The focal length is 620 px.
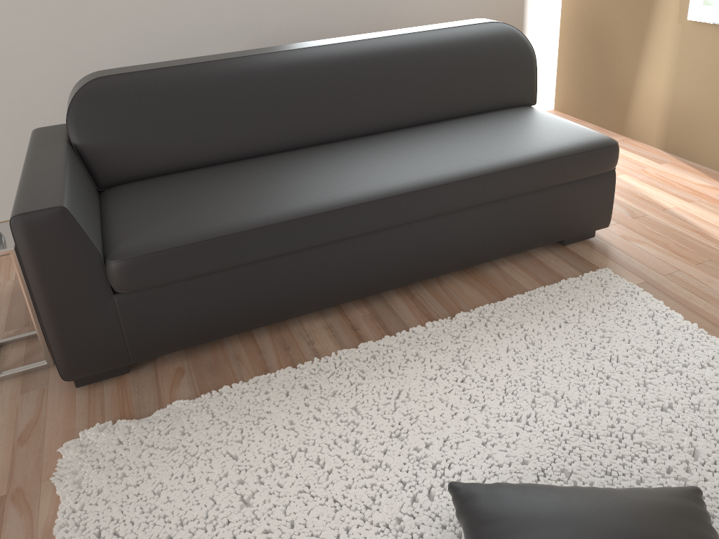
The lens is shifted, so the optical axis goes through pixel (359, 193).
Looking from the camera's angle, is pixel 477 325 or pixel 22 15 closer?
pixel 477 325

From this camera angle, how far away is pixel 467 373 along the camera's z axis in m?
1.92

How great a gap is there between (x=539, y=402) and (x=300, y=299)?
0.86 m

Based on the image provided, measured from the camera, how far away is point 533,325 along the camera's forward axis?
2.12 metres

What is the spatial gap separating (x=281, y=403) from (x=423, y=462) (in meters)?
0.47

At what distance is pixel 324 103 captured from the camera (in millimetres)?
2602

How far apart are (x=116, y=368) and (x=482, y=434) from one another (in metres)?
1.18

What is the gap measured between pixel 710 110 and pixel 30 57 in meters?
3.45

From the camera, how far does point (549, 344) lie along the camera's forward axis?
6.62 ft

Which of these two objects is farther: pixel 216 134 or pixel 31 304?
pixel 216 134

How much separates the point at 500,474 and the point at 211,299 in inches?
40.8

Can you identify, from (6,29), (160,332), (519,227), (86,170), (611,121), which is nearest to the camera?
(160,332)

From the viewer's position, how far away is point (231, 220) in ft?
6.59

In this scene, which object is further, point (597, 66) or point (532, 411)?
point (597, 66)

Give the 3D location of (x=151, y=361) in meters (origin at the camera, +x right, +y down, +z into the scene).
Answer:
(-0.72, 0.58, 2.13)

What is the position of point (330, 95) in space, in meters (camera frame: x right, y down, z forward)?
(-0.12, -0.41, 2.61)

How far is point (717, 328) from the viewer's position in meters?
2.10

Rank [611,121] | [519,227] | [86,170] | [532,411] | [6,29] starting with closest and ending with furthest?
[532,411] < [86,170] < [519,227] < [6,29] < [611,121]

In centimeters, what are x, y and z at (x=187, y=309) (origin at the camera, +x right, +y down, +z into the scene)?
(-56, 38, 202)

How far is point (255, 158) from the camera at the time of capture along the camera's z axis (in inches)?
98.6

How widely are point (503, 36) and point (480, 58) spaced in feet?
0.60

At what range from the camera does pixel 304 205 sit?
2.08m

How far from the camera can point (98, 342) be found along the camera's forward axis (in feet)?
6.39
